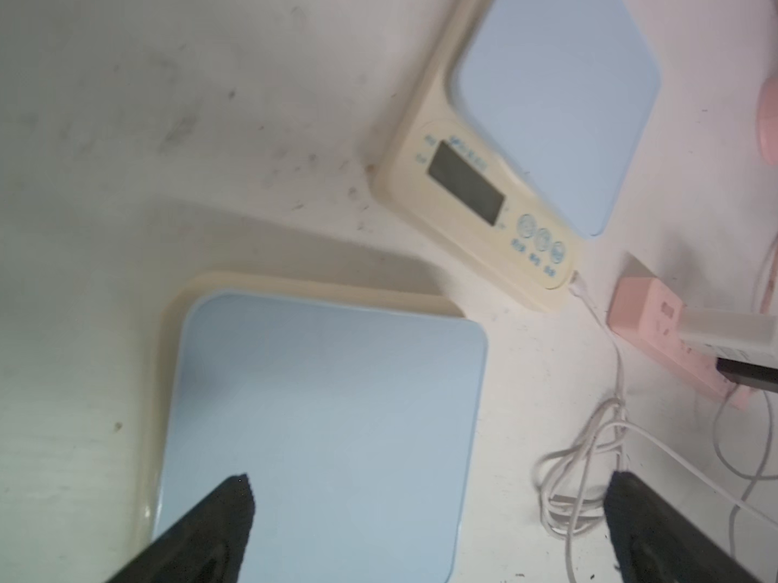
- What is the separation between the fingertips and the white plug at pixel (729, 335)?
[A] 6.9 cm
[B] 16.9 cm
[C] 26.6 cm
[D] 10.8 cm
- C
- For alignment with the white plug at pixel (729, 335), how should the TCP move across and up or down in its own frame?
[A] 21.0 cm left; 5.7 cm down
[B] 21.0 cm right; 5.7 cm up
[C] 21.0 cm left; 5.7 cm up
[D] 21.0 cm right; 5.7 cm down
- D
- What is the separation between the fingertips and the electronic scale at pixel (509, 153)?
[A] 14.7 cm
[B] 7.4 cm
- A
